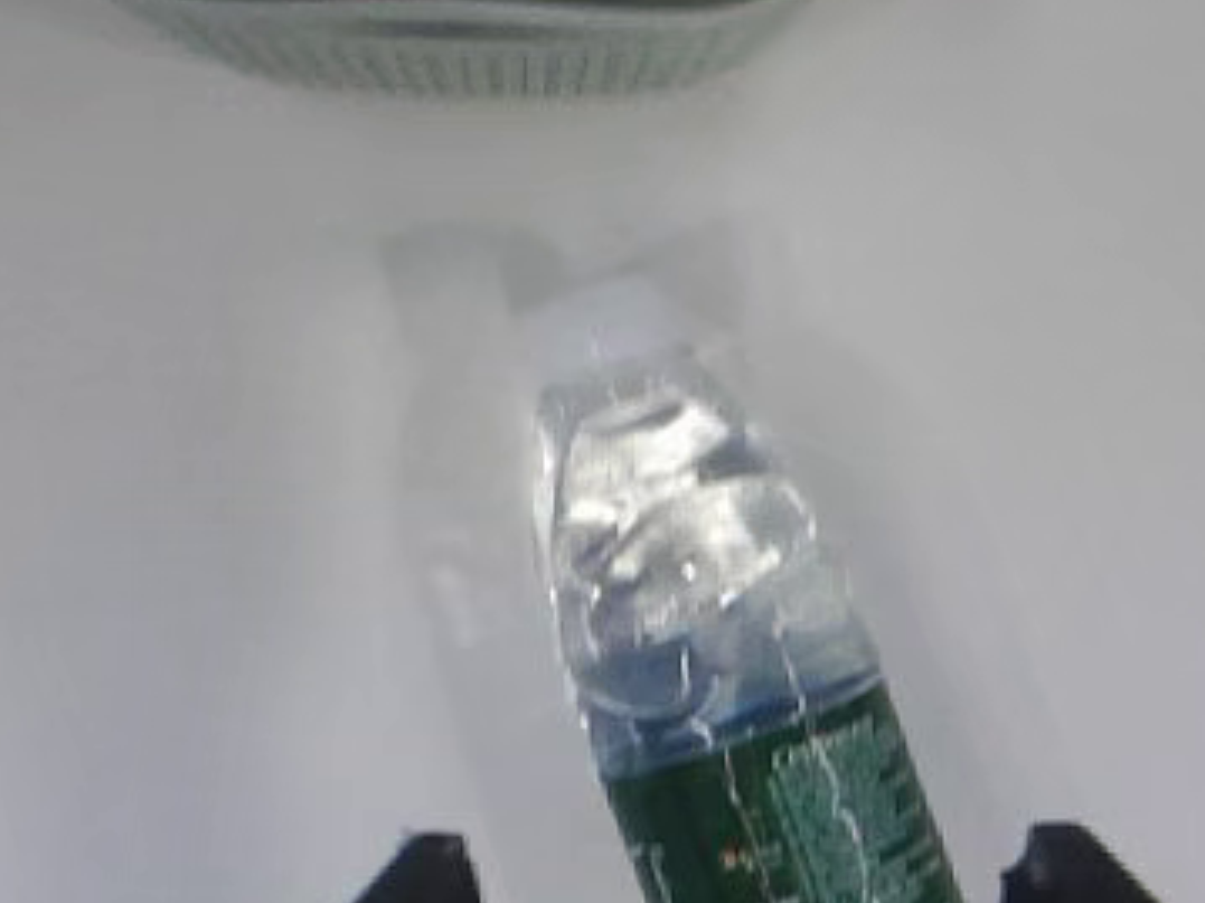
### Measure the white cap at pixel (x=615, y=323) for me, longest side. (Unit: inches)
1.3 inches.

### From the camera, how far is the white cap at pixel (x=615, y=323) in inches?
12.9 inches.

